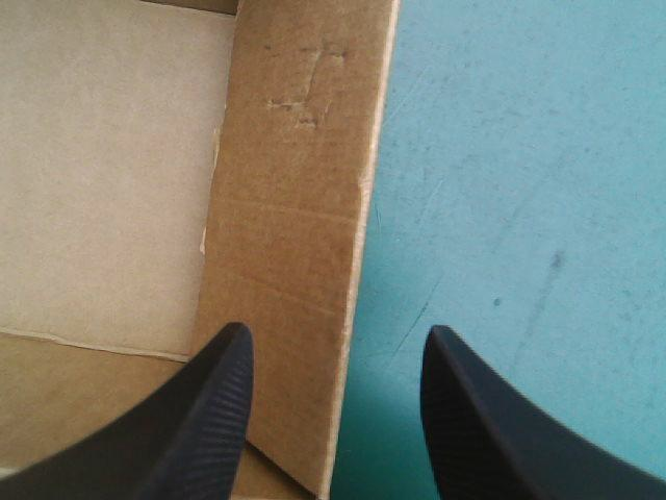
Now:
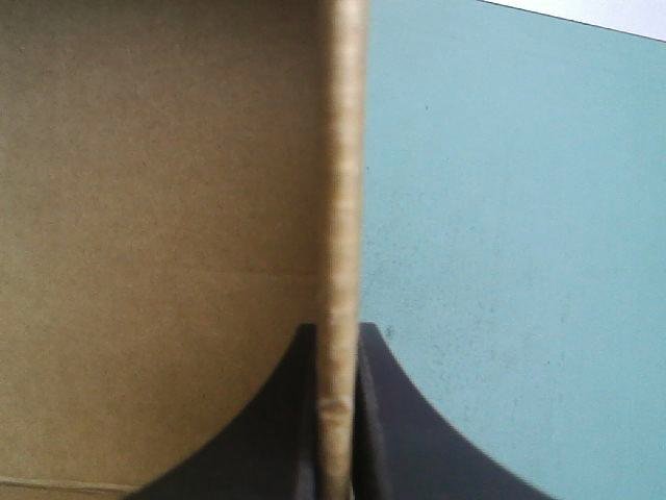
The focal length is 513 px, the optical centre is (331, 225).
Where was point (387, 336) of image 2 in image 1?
[553, 268]
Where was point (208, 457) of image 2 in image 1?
on the gripper
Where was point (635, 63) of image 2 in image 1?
out of view
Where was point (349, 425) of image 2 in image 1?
moved
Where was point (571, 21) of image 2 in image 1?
out of view
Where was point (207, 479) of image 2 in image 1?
on the gripper
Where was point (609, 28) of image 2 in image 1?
out of view
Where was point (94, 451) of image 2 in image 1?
out of view
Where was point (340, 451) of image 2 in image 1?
moved
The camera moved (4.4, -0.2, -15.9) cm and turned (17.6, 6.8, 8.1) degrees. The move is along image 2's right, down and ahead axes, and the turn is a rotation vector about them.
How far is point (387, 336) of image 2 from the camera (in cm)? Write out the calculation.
Same point in image 1: (553, 268)
Lens distortion: small
With the camera's turn undone = (553, 268) rotated by (-17.6, -6.8, -8.1) degrees = (511, 401)
Parallax in x = 511 - 387 = 124 px
Pixels from centre = 511 - 331 = 180 px
Depth = (focal length * move right - pixels from centre * move ahead) / parallax = (513 * 4.4 - 180 * (-15.9)) / 124 = (2257.2 - (-2862)) / 124 = 5119.2 / 124 = 41.3 cm
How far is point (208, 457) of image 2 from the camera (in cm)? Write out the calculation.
Same point in image 1: it moves with the camera, so can't triangulate
Estimated depth ~ 6.8 cm
